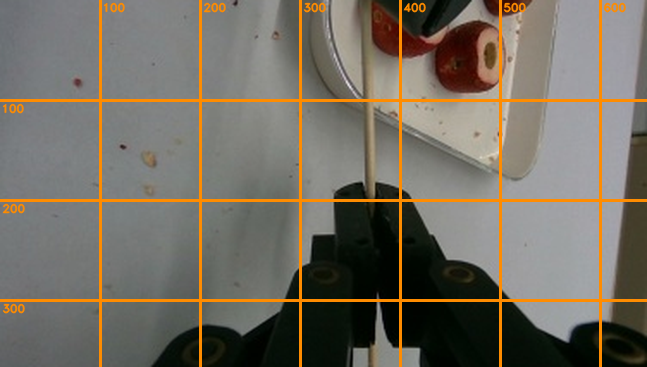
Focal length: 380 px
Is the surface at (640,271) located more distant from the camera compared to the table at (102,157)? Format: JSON {"result": true}
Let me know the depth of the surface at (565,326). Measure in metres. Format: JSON {"result_m": 0.279}
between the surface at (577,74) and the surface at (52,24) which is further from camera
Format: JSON {"result": "surface at (577,74)"}
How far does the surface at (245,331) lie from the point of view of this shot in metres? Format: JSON {"result_m": 0.117}
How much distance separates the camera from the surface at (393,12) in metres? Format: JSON {"result_m": 0.072}
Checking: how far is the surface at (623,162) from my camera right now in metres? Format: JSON {"result_m": 0.355}
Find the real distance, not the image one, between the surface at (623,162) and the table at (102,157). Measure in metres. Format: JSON {"result_m": 0.437}
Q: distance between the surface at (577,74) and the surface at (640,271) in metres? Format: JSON {"result_m": 1.189}
